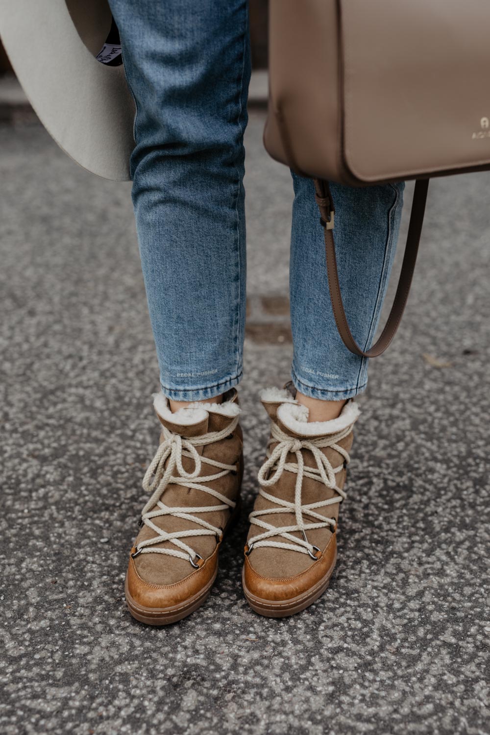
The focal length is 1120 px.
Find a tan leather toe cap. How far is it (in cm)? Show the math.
Pixel: (289, 583)
Edge pixels: (247, 590), (334, 563)
Apparent span = √((334 − 247)² + (590 − 563)²) = 91 px
True span ≈ 10.0 cm
Distance from the camera = focal length × true span ÷ apparent span = 1120 × 10.0 ÷ 91 = 123.1 cm
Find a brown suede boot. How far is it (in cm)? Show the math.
Pixel: (185, 510)
Edge pixels: (157, 624), (229, 391)
Apparent span = √((229 − 157)² + (624 − 391)²) = 244 px
True span ≈ 27.6 cm
Distance from the camera = focal length × true span ÷ apparent span = 1120 × 27.6 ÷ 244 = 126.7 cm
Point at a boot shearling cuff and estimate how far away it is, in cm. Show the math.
Pixel: (192, 410)
Edge pixels: (155, 409), (239, 411)
Apparent span = √((239 − 155)² + (411 − 409)²) = 84 px
True span ≈ 9.5 cm
Distance from the camera = focal length × true span ÷ apparent span = 1120 × 9.5 ÷ 84 = 126.7 cm
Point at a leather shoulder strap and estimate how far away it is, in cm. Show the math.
Pixel: (404, 274)
Edge pixels: (367, 356), (419, 179)
Apparent span = √((419 − 367)² + (356 − 179)²) = 184 px
True span ≈ 19.9 cm
Distance from the camera = focal length × true span ÷ apparent span = 1120 × 19.9 ÷ 184 = 121.1 cm
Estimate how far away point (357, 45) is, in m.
1.012
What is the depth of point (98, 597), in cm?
125.4
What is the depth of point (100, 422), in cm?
162.1
